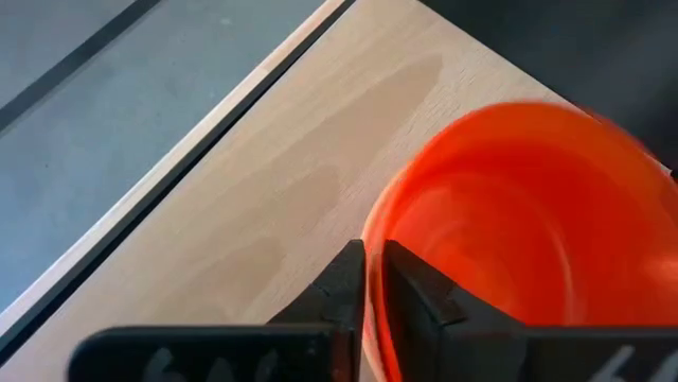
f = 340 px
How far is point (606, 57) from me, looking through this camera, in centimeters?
Depth: 24.4 cm.

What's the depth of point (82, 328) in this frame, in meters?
The depth is 0.164 m.

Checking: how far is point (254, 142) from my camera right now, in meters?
The camera is 0.182 m from point (254, 142).

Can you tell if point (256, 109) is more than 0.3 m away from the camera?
no

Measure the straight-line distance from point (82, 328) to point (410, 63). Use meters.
I'd say 0.217 m.

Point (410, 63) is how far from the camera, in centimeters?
Looks like 19.3 cm.

